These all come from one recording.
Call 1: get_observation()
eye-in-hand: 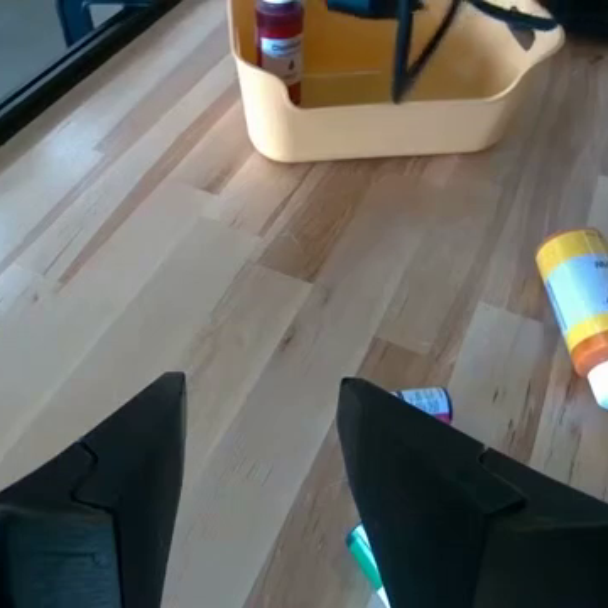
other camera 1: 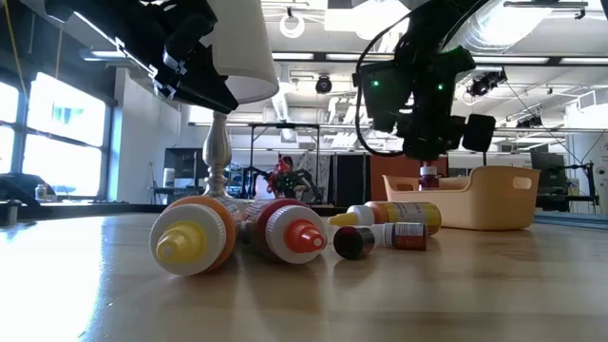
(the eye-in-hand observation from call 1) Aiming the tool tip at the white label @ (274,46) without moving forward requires 2 cm to the right and 10 cm up.
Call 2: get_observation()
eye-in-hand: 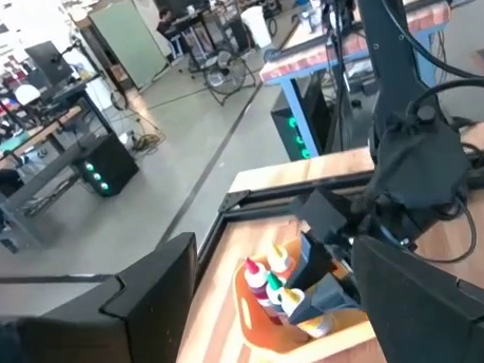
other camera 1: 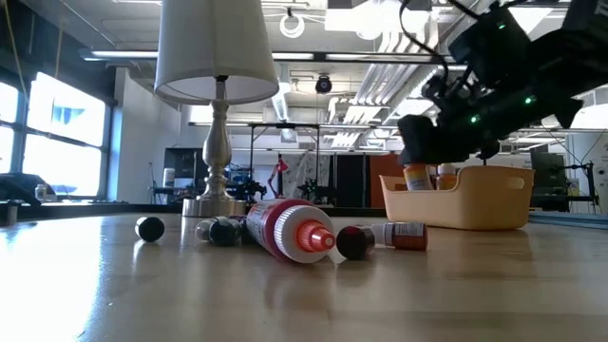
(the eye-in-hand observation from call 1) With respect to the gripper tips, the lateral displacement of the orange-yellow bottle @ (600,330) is 17 cm to the right.
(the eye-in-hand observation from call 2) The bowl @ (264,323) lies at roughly 42 cm from the camera.
